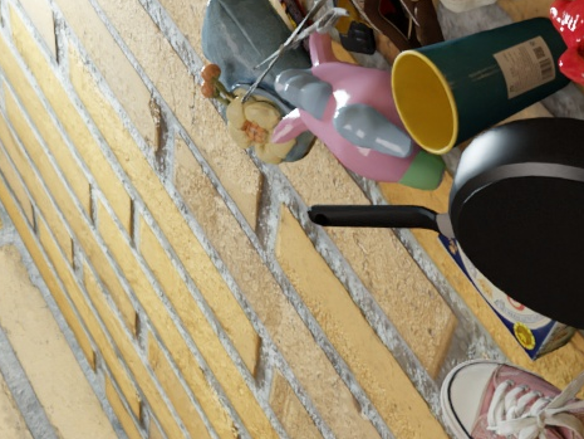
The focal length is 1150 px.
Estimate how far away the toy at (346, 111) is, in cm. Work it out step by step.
Edges: (281, 95), (440, 157)
Real size ~ 14.7 cm
Size in the image = sqrt((440 - 281)**2 + (157 - 95)**2) = 171 px
Depth = focal length * real size / size in the image = 1150 * 14.7 / 171 = 98.9 cm
